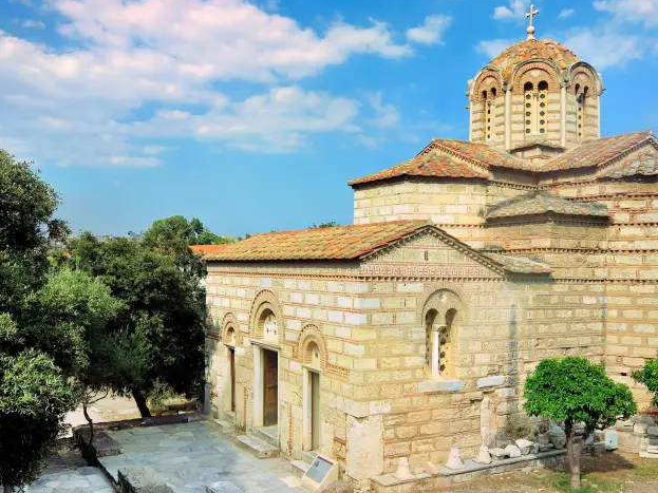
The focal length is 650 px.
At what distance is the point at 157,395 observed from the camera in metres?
19.2

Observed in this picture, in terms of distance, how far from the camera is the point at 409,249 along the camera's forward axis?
10976 millimetres

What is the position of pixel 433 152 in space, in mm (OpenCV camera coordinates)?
(2587, -2321, 15931)

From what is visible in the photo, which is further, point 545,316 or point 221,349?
point 221,349

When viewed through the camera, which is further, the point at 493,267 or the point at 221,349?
the point at 221,349

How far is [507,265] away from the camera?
477 inches

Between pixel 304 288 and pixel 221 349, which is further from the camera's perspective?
pixel 221 349

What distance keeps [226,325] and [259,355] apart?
1.80m

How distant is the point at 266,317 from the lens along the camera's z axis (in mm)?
13884

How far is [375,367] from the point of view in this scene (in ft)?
34.7

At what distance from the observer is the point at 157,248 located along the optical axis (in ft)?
63.0

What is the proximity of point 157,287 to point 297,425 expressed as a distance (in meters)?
7.20

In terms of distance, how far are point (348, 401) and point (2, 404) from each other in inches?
211

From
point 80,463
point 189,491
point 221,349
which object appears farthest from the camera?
point 221,349

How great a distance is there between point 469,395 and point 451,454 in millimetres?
1117

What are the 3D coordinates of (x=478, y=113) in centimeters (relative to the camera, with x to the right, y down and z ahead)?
(415, -368, 1777)

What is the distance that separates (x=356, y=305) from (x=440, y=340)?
2.12m

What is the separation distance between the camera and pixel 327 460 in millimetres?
10862

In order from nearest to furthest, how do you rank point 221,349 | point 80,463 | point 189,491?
point 189,491 < point 80,463 < point 221,349

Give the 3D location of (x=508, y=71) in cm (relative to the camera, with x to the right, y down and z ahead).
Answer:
(476, -465, 1701)

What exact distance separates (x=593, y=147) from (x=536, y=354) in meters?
5.83

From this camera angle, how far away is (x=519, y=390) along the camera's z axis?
1224cm

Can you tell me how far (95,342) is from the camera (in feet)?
45.1
